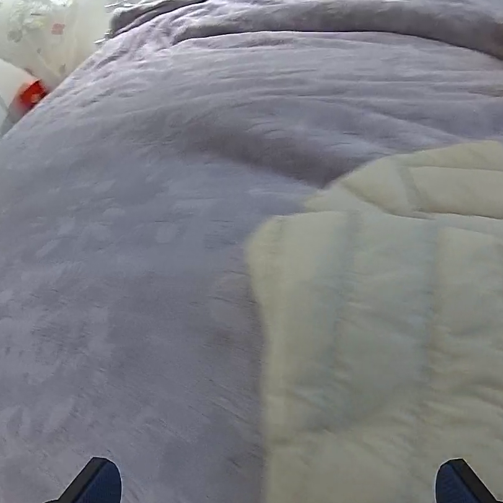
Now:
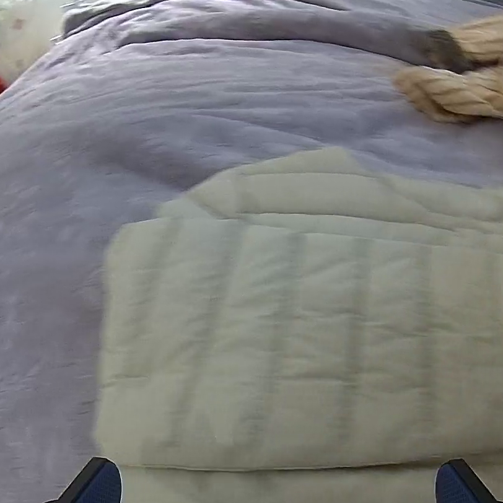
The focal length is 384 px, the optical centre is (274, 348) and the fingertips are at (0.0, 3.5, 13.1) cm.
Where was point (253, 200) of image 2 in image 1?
[426, 197]
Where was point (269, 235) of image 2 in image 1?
[468, 240]
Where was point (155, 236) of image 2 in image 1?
[330, 234]
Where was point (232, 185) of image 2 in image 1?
[398, 177]
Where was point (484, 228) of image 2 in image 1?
out of view
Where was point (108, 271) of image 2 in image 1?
[259, 277]
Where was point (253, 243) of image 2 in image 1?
[458, 250]
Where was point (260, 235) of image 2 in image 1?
[458, 239]
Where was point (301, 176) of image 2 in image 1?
[469, 172]
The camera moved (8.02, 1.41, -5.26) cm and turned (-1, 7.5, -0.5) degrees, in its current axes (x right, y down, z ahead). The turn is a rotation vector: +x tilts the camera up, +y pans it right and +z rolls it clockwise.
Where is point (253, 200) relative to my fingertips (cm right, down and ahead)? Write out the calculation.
In image 1: (426, 197)
Lens distortion: too large to triangulate
Depth ≈ 26.5 cm
Right of the camera ≈ -1.6 cm
Down from the camera ≈ -10.8 cm
Offset = (right, down, depth) - fingertips = (-1.6, -10.8, 26.5) - (0.0, 3.5, 13.1) = (-1.6, -14.3, 13.4) cm
Between the fingers? no
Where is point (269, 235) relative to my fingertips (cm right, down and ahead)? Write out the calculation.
In image 1: (468, 240)
Lens distortion: too large to triangulate
Depth ≈ 23.6 cm
Right of the camera ≈ -0.3 cm
Down from the camera ≈ -7.2 cm
Offset = (right, down, depth) - fingertips = (-0.3, -7.2, 23.6) - (0.0, 3.5, 13.1) = (-0.3, -10.7, 10.5) cm
Between the fingers? no
